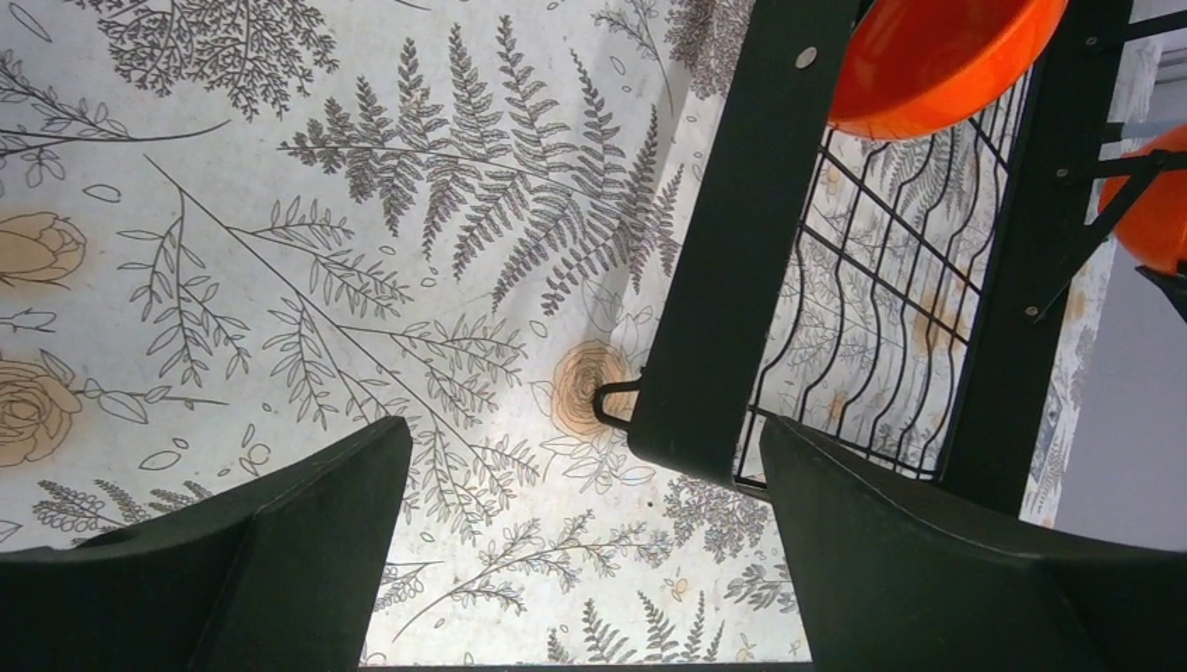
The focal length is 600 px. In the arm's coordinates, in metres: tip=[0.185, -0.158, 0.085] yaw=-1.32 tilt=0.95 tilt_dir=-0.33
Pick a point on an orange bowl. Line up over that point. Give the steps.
Orange bowl: at (941, 52)
Going straight down, the gripper lands at: (455, 373)
Error right in the picture ≈ 0.163 m
Error up in the picture ≈ 0.118 m
Picture right, in the arm's axes = (cos(yaw), sin(yaw)) = (cos(-1.32), sin(-1.32)) = (0.248, -0.969)
Picture up, in the arm's axes = (-sin(yaw), cos(yaw)) = (0.969, 0.248)
Move = error right · picture right + error up · picture up = 0.163 · (0.248, -0.969) + 0.118 · (0.969, 0.248) = (0.155, -0.129) m
Target = tip + move = (0.185, -0.158) + (0.155, -0.129) = (0.340, -0.287) m
Distance to move = √(0.155² + (-0.129)²) = 0.202 m
Lined up to begin with (within 0.02 m)? 0.202 ≥ 0.02, so no
